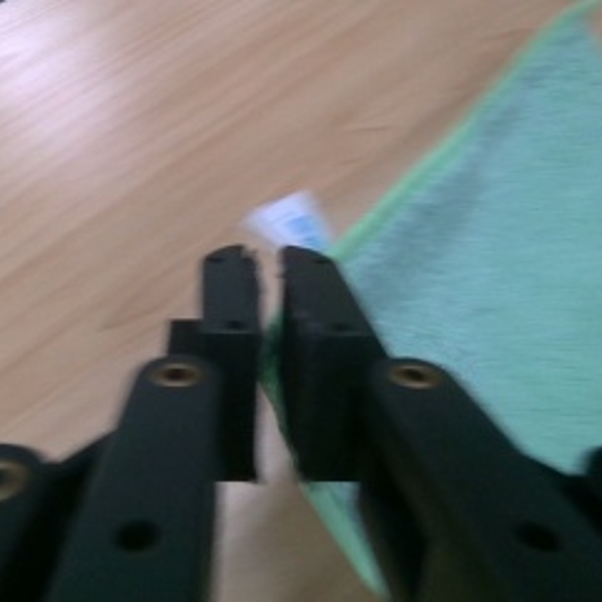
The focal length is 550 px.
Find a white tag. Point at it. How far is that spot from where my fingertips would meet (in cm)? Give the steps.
Where the fingertips would meet: at (252, 277), depth ≈ 10.8 cm
White tag: at (292, 227), depth ≈ 22.5 cm
Forward = object depth − fingertip depth = 22.5 − 10.8 = 11.7 cm
Right of the fingertips ≈ 2.2 cm
Down from the fingertips ≈ -2.6 cm
Distance = √(forward² + right² + down²) = √(11.7² + 2.2² + (-2.6)²) = 12.2 cm
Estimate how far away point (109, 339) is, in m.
0.206
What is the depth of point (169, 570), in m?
0.048
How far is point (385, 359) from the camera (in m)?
0.080
